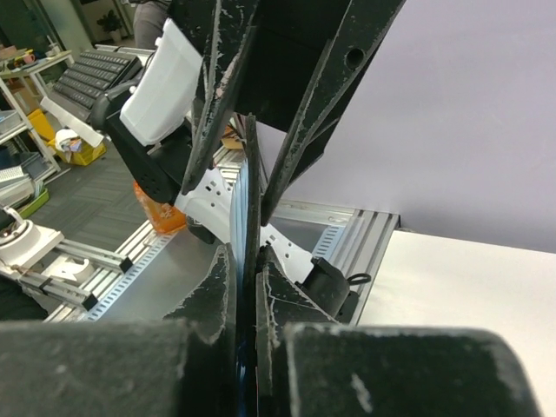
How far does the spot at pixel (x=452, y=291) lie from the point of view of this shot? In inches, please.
23.8 inches or so.
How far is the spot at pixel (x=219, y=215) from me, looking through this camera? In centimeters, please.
About 47.3 centimeters from the camera.
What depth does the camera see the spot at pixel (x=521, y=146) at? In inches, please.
Estimated at 22.8 inches.
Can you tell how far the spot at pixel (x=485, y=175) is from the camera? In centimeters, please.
Close to 63.4 centimeters.
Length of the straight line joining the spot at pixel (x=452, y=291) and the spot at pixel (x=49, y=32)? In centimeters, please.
Looks like 523.9 centimeters.
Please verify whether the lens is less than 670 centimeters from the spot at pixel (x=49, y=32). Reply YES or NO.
YES.
